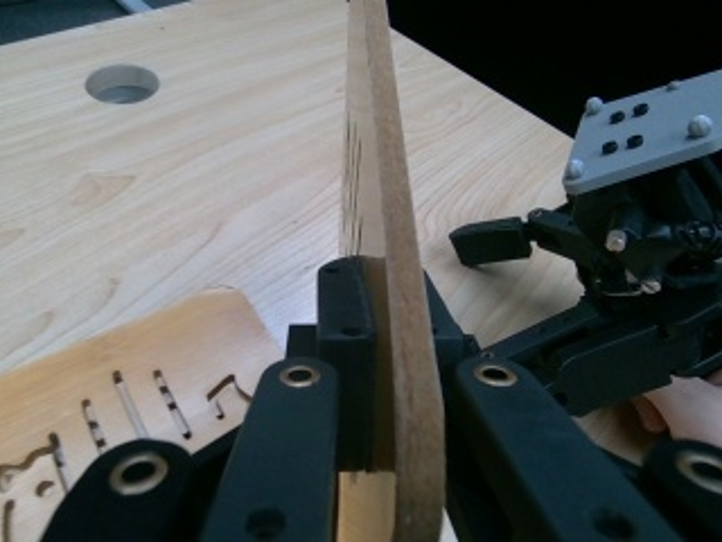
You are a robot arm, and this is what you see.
Going straight from the surface at (714, 292) to the surface at (375, 373) covers 15.1 cm.
Going straight from the surface at (644, 120) to the surface at (229, 306) covers 18.1 cm.
Going straight from the surface at (298, 184) to the surface at (517, 473) covers 26.8 cm.
